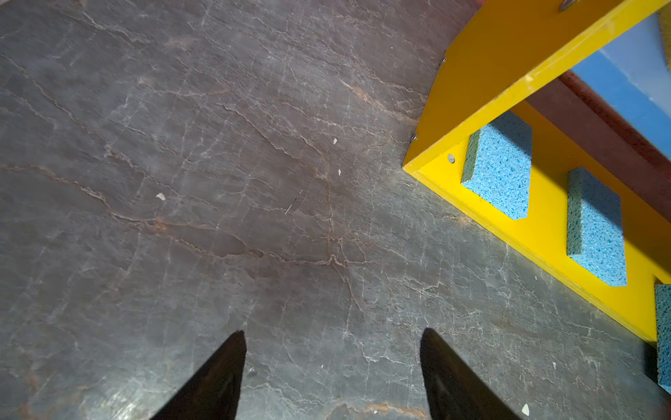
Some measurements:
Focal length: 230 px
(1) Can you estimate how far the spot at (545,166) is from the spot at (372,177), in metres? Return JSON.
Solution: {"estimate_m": 0.246}
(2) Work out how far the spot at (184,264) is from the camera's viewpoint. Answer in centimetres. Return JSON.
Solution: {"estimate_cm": 15.9}
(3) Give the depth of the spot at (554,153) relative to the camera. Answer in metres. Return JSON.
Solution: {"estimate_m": 0.315}
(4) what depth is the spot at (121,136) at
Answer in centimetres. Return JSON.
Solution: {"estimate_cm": 16.6}
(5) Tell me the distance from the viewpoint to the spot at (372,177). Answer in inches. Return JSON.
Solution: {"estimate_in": 8.9}
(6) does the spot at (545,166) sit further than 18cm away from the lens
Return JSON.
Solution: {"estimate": true}
